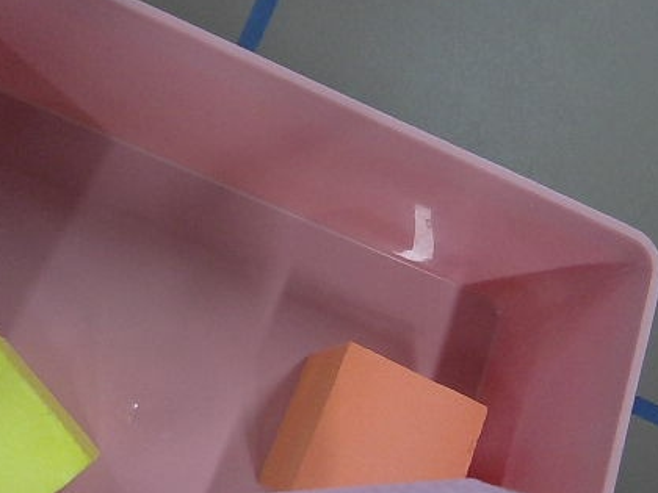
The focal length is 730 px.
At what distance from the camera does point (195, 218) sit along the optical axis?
323 millimetres

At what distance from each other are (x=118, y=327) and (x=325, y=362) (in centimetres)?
8.8

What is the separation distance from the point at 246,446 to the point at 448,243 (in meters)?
0.12

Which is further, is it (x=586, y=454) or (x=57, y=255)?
(x=57, y=255)

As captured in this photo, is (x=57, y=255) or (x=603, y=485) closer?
(x=603, y=485)

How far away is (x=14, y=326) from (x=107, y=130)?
93 mm

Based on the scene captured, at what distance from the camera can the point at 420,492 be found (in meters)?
0.14

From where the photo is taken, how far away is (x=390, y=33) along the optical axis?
376mm

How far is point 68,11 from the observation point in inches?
9.72

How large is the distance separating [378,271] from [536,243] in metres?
0.08

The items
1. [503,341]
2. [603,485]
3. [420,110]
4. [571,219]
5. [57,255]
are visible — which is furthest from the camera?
[420,110]

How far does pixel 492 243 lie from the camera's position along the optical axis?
1.003 feet

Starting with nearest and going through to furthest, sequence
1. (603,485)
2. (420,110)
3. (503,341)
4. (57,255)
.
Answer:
(603,485), (57,255), (503,341), (420,110)

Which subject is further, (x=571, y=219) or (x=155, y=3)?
(x=155, y=3)

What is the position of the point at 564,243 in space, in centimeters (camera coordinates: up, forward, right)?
(0.1, 28.7, 9.2)

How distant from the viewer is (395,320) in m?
0.34

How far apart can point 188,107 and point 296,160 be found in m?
0.05

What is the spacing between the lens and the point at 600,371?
0.888ft

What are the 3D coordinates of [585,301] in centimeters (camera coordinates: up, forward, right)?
(-2.2, 29.8, 10.4)

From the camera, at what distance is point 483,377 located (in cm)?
34.1

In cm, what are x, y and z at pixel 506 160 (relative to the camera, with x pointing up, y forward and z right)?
(4.4, 37.6, 9.1)

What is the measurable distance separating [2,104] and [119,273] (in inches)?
3.49

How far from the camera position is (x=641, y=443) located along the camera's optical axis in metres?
0.36
